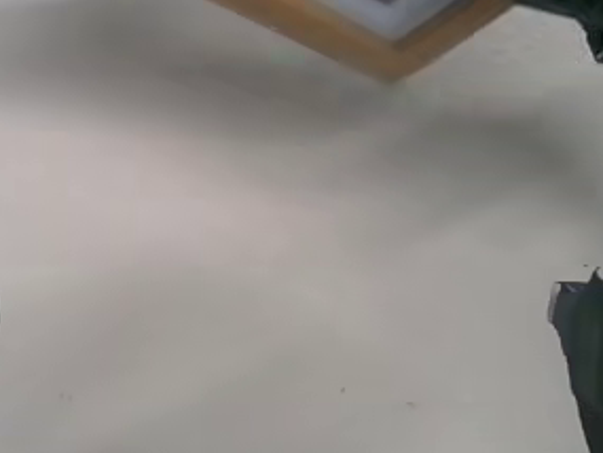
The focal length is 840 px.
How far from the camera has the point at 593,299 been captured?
0.322 feet

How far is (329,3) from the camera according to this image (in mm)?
253

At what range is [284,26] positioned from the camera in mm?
248

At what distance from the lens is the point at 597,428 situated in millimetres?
96

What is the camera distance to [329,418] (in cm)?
23.5
